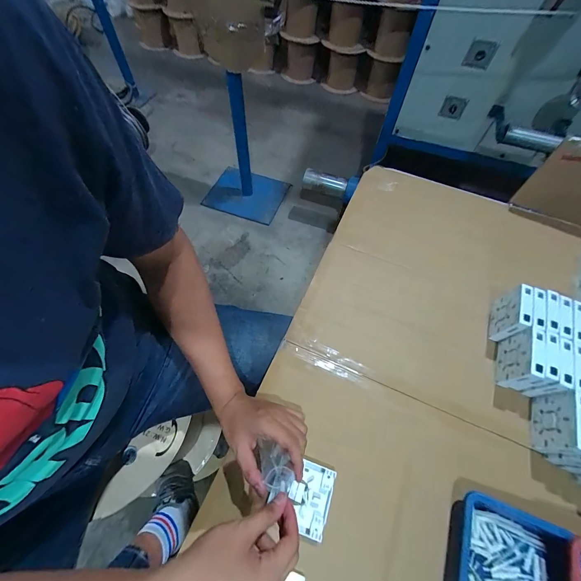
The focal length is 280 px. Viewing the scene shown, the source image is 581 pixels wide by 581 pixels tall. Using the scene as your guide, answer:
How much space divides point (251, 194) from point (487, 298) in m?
1.49

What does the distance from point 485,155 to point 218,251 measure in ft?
4.44

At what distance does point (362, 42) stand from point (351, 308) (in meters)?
2.46

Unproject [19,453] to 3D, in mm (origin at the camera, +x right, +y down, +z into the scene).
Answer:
(-228, 137, 235)

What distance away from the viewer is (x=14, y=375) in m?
0.20

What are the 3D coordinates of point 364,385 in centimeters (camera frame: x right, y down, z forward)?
(13.5, 17.2, 51.0)

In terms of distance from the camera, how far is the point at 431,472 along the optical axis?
0.46 meters

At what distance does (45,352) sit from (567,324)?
70.5cm

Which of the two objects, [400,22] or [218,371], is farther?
[400,22]

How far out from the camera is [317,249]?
1.56 meters

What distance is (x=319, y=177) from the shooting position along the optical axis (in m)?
1.45

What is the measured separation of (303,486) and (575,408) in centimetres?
42.0

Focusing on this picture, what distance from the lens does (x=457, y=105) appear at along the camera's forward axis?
3.668 feet

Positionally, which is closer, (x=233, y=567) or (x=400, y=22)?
(x=233, y=567)

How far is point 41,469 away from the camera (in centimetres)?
26.2

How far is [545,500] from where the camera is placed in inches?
16.77

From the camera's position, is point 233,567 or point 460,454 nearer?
point 233,567

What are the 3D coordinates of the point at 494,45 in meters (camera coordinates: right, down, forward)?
(0.738, -0.885, 1.011)

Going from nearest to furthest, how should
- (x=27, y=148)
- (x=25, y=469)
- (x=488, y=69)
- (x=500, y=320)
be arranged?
(x=27, y=148) → (x=25, y=469) → (x=500, y=320) → (x=488, y=69)

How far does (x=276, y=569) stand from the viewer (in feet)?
0.91

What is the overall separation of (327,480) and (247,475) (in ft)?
0.43

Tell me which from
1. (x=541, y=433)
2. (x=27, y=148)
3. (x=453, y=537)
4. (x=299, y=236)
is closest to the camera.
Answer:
(x=27, y=148)

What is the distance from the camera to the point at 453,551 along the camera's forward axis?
1.304ft
